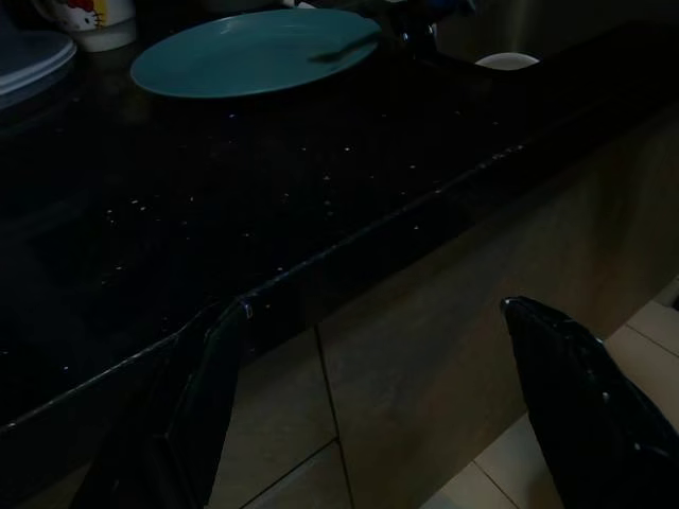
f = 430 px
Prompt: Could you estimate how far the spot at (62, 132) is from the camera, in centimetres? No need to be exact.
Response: 34cm.

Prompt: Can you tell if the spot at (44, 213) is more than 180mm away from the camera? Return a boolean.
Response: True

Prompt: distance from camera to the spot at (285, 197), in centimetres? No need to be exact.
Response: 24cm.

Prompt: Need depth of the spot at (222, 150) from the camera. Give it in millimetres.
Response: 286mm.

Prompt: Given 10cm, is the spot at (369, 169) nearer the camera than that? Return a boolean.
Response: False

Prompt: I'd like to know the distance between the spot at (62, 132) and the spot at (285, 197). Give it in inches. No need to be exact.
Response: 9in.

